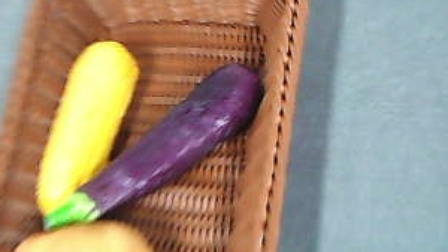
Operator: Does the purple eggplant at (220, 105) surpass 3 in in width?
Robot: No.
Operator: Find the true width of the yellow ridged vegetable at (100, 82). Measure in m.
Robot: About 0.043 m.
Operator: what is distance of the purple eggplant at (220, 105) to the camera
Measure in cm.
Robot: About 43.8 cm.
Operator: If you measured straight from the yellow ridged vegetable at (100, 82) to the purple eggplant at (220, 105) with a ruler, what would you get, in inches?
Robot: About 3.3 in.
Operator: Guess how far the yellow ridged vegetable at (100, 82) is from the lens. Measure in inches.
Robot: About 18.0 in.
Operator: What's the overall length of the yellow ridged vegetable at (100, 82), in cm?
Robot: About 11.7 cm.
